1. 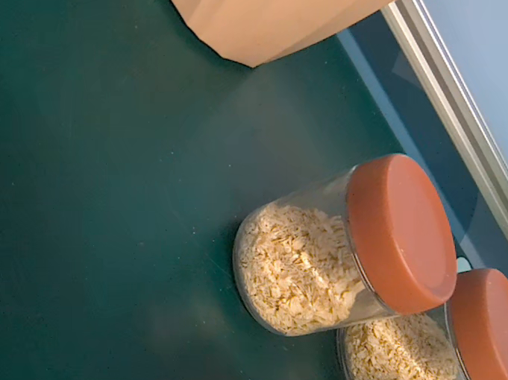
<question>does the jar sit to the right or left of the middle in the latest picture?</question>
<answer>right</answer>
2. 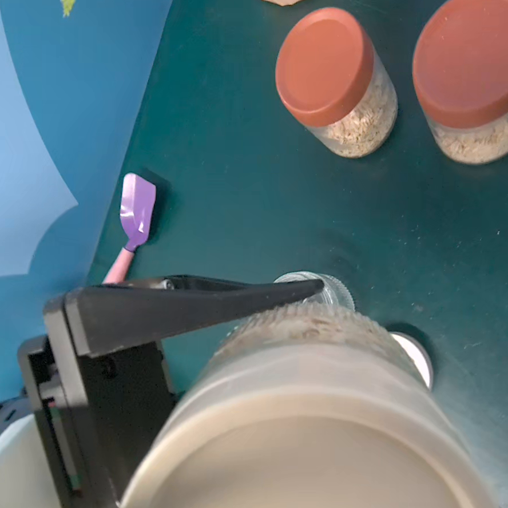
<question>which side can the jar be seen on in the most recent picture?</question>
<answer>right</answer>
